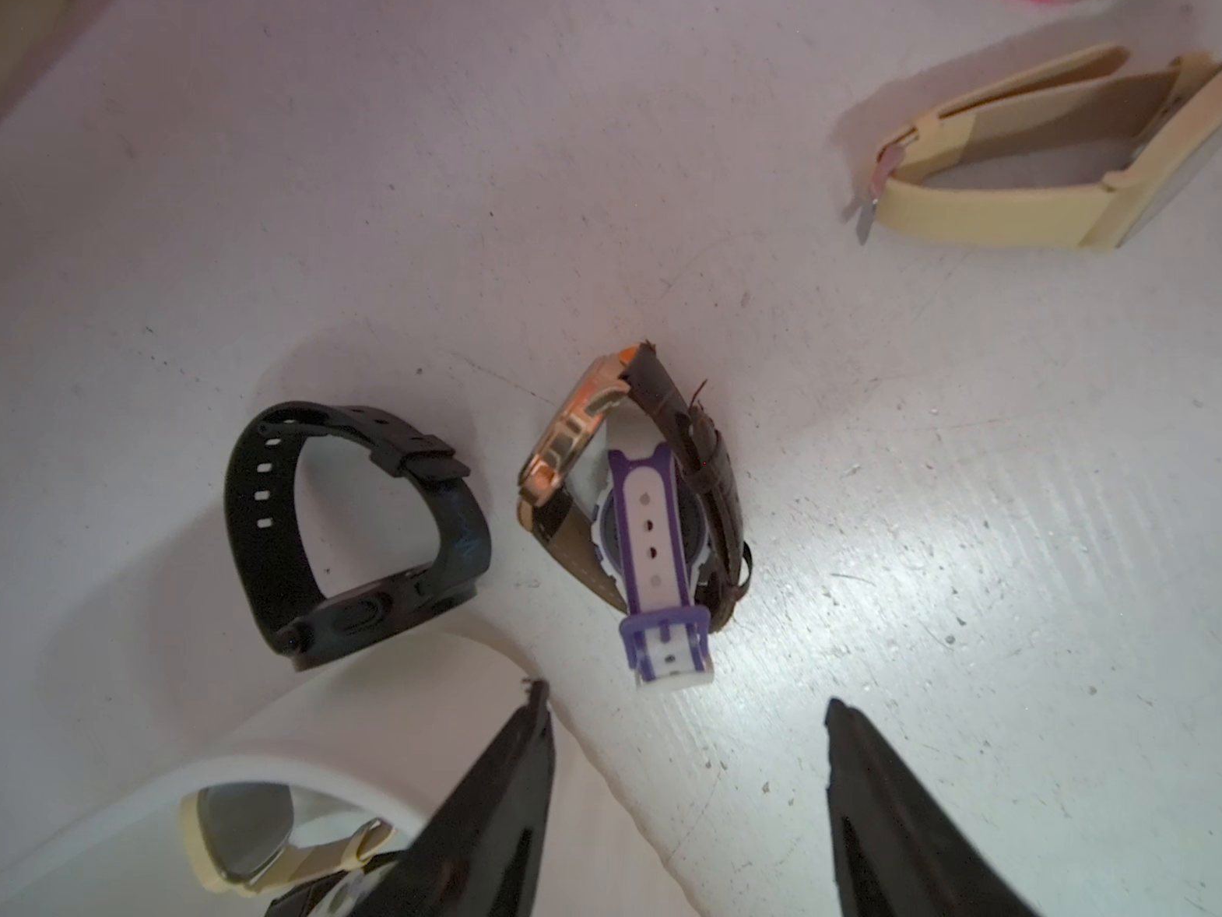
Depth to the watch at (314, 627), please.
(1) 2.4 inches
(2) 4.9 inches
2

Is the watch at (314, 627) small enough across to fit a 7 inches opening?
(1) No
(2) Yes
2

